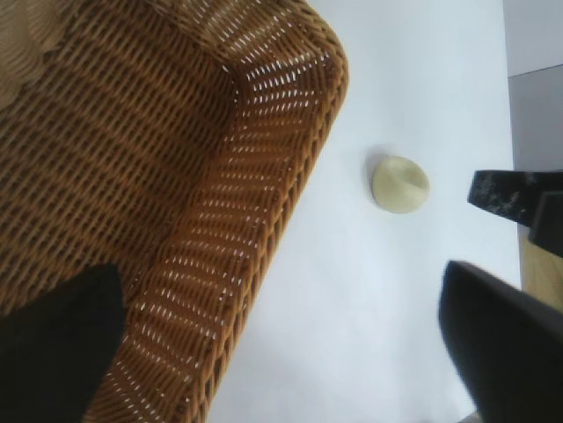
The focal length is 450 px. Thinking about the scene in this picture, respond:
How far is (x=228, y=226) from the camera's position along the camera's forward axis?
284mm

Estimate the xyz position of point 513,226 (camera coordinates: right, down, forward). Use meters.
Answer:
(0.317, 0.038, 0.641)

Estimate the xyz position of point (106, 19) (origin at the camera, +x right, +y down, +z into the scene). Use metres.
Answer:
(-0.111, -0.111, 0.283)

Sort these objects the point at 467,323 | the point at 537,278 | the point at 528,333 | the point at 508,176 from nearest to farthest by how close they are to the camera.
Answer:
the point at 528,333, the point at 467,323, the point at 508,176, the point at 537,278

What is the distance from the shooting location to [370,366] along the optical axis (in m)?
0.454

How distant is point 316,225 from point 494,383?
1.039 feet

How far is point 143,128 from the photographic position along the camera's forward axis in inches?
11.77

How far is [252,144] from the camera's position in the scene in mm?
315

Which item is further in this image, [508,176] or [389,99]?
[389,99]

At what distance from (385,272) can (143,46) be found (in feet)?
1.036

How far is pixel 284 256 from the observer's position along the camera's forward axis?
1.284ft

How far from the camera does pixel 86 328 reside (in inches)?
4.08

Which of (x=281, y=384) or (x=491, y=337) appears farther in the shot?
(x=281, y=384)

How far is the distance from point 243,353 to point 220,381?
0.425ft

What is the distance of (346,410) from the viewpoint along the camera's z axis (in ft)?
1.415

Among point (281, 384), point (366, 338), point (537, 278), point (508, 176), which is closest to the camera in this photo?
point (508, 176)

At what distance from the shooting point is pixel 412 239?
0.501m

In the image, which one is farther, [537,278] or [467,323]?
[537,278]

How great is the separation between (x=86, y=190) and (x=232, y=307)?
11.4 cm

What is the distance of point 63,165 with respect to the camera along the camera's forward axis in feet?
0.879

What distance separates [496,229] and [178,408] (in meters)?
0.512

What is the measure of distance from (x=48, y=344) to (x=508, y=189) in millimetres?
249

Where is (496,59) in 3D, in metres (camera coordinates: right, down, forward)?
(0.288, -0.192, 0.629)
